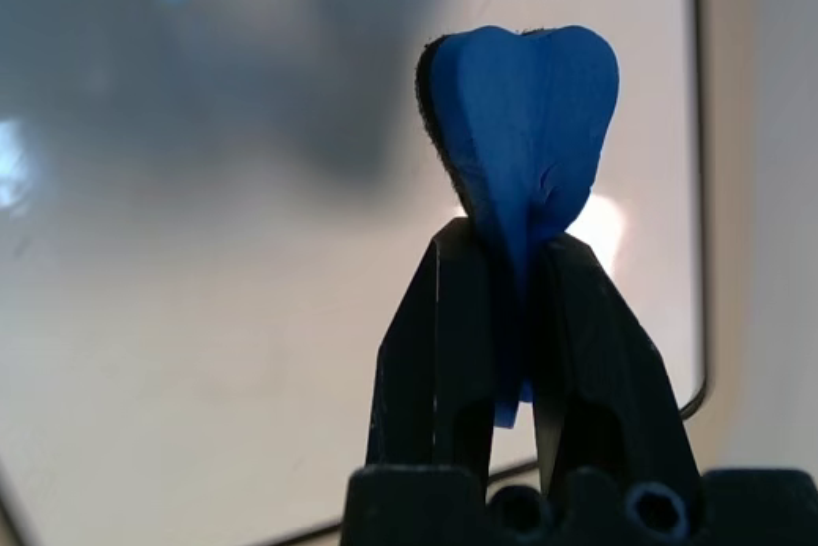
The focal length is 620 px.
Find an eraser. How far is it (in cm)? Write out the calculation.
Position in the image: (519, 128)
Opposite edges: (516, 33), (516, 401)
Span in the image = 401 - 33 = 368 px
Physical span ~ 6.3 cm
Distance = focal length * physical span / span in the image = 620 * 6.3 / 368 = 10.6 cm
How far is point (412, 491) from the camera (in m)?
0.06
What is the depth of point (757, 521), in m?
0.06
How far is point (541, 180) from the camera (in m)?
0.11
